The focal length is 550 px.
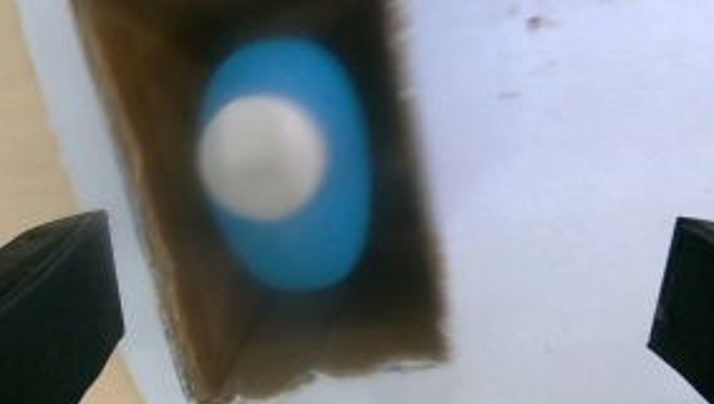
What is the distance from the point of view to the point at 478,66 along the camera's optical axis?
0.318m

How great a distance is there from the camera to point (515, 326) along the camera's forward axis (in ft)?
1.131

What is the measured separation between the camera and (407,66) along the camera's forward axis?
1.050ft

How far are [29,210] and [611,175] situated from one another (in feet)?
1.265

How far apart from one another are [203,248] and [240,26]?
0.155m

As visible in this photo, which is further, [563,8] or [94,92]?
[94,92]

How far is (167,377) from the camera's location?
1.209 feet

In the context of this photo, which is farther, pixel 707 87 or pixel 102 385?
pixel 102 385

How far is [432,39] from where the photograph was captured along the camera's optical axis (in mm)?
317

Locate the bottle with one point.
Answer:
(293,180)

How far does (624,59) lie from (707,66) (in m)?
0.045

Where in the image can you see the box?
(402, 213)

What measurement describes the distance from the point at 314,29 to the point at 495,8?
0.103 m

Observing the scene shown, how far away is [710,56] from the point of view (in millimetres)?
311

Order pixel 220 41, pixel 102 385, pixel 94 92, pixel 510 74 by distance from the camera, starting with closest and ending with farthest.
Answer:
1. pixel 220 41
2. pixel 510 74
3. pixel 94 92
4. pixel 102 385

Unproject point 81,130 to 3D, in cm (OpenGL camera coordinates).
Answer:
(-18.0, 4.7, -34.9)

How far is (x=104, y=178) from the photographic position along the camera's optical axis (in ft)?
1.158

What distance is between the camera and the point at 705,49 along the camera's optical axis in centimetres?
31.0

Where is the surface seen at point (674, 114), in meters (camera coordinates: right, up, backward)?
(0.179, 0.049, -0.317)
